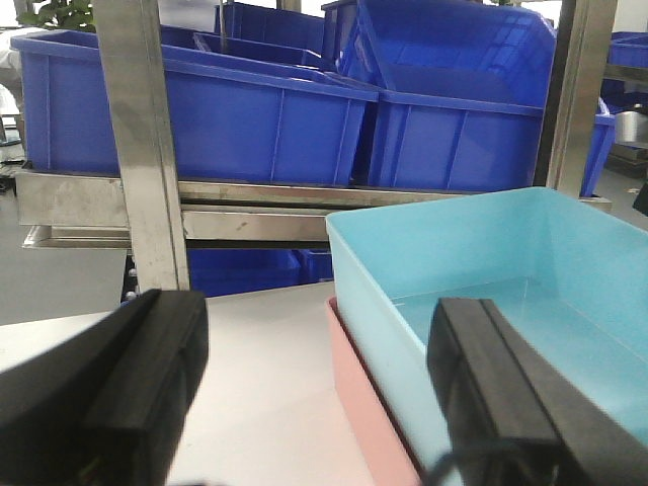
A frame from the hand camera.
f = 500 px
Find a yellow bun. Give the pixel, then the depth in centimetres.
no yellow bun in this image
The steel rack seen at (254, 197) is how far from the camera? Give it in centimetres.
70.8
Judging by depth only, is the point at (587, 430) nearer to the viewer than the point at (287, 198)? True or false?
true
